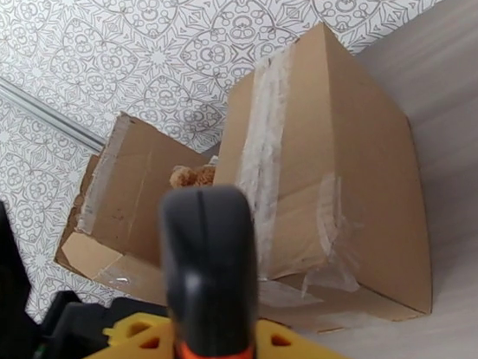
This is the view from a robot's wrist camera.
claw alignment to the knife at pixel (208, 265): Left: 0.4 centimeters and up: 4.8 centimeters.
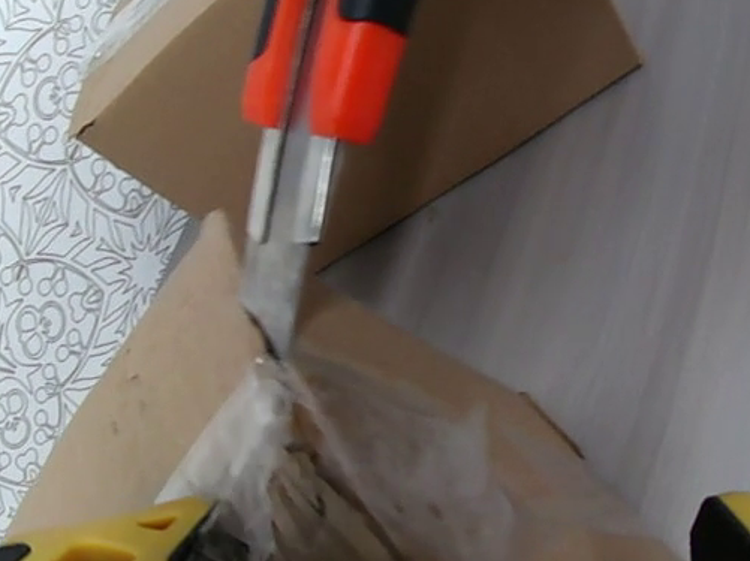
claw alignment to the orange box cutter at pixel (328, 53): Left: 2.4 centimeters and up: 6.5 centimeters.
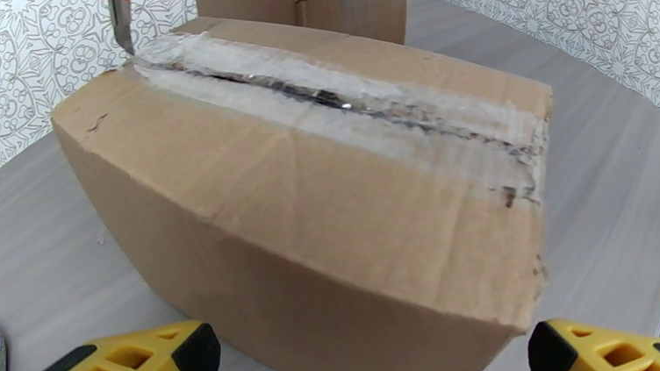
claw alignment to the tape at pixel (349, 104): Left: 1.0 centimeters and up: 4.2 centimeters.
